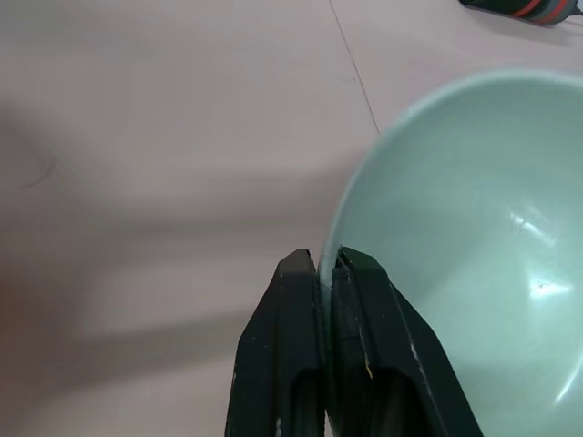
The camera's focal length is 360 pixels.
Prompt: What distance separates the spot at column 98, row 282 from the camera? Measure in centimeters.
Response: 12.3 cm, roughly.

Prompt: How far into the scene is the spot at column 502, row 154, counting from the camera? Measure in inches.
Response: Roughly 4.5 in from the viewpoint.

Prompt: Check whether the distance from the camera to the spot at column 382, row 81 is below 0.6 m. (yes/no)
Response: Yes

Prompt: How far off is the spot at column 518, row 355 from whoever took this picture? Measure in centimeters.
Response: The camera is 12.5 cm from the spot at column 518, row 355.

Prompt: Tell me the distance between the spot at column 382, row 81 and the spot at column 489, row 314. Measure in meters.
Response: Around 0.170 m.

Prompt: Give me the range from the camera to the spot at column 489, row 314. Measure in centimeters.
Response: That's 12.5 cm.

